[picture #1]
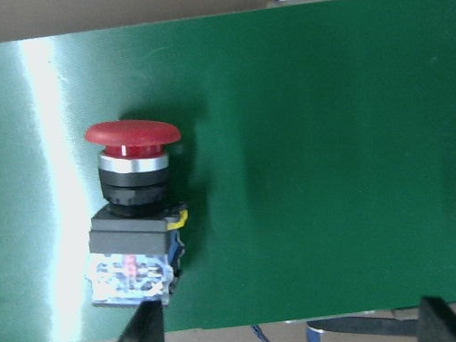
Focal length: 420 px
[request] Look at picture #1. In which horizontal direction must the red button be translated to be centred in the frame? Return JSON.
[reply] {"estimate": "right"}
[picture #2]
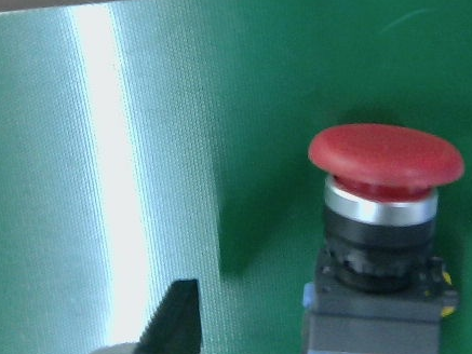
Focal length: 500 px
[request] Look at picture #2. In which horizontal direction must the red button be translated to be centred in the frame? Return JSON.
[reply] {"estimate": "left"}
